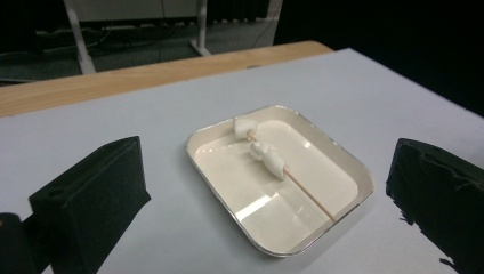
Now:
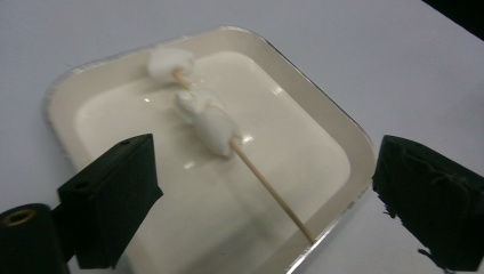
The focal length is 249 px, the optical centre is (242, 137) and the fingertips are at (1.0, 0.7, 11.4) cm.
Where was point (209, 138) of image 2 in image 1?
[272, 167]
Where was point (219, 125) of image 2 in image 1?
[278, 159]
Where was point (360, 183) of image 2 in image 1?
[363, 195]
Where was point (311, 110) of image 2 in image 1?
[330, 155]
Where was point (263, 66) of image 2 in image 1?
[297, 129]
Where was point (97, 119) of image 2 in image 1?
[204, 157]
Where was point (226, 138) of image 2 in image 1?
[282, 167]
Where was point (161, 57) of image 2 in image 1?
[242, 123]
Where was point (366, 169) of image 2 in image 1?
[366, 187]
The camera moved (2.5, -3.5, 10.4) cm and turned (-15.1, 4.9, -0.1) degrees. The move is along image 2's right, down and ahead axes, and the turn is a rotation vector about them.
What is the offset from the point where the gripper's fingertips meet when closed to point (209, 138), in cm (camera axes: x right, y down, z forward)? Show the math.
Same point in image 1: (272, 167)
Lens distortion: small
With the camera's turn undone = (272, 167) rotated by (15.1, -4.9, 0.1) degrees = (251, 101)
Shift in x = 251 - 209 = 42 px
Pixels from centre = 251 - 242 = 9 px
Depth = (focal length × move right - pixels from centre × move ahead) / shift = (249 × 2.5 - 9 × 10.4) / 42 = (622.5 - 93.6) / 42 = 528.9 / 42 = 12.6 cm
Right of the camera = (x - centre x) × depth / focal length = (209 - 242) × 12.6 / 249 = -1.7 cm
Down from the camera = (y - centre y) × depth / focal length = (138 - 137) × 12.6 / 249 = 0.1 cm
From the fingertips = (right, down, depth) - fingertips = (-1.7, 0.1, 12.6) - (1.0, 0.7, 11.4) = (-2.7, -0.6, 1.2) cm
Between the fingers? maybe
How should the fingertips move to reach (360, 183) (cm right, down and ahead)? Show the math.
Same point in image 1: (363, 195)
Lens distortion: small
With the camera's turn undone = (363, 195) rotated by (15.1, -4.9, 0.1) degrees = (335, 128)
Shift in y = 128 - 183 = -55 px
Pixels from centre = 128 - 137 = -9 px
Depth = (focal length × move down - pixels from centre × move ahead) / shift = (249 × (-3.5) - (-9) × 10.4) / (-55) = (-871.5 - (-93.6)) / (-55) = -777.9 / (-55) = 14.1 cm
Right of the camera = (x - centre x) × depth / focal length = (360 - 242) × 14.1 / 249 = 6.7 cm
Down from the camera = (y - centre y) × depth / focal length = (183 - 137) × 14.1 / 249 = 2.6 cm
From the fingertips = (right, down, depth) - fingertips = (6.7, 2.6, 14.1) - (1.0, 0.7, 11.4) = (5.7, 1.9, 2.7) cm
Between the fingers? no
